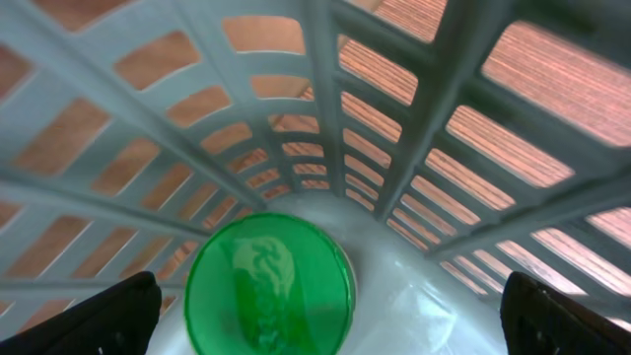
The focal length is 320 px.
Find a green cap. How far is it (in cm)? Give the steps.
Position in the image: (270, 296)
Edges: (187, 284), (354, 284)
Span in pixels = 354 - 187 = 167 px
Physical span ≈ 6.8 cm
Depth = focal length * physical span / span in pixels = 320 * 6.8 / 167 = 13.0 cm
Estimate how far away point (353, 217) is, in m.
0.207
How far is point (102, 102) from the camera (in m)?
0.090
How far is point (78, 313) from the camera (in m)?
0.068
